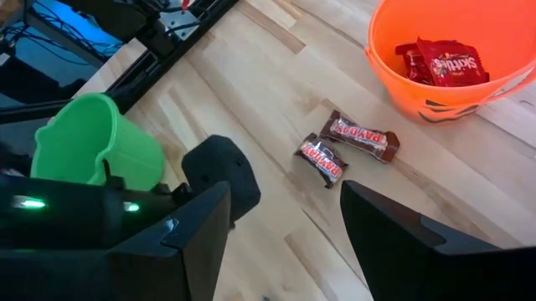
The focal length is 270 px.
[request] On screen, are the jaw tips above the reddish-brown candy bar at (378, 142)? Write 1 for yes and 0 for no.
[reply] 0
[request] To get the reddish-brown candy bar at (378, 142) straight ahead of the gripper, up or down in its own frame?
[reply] down
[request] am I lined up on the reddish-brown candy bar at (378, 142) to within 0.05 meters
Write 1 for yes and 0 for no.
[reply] 0
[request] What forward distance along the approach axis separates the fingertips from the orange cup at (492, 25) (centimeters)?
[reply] 21.8 centimeters
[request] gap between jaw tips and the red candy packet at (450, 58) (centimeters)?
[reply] 30.3 centimeters
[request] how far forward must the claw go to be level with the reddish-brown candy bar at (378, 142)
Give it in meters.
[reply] 0.212 meters
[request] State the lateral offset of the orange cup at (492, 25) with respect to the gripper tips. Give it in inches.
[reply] right 8.9 inches
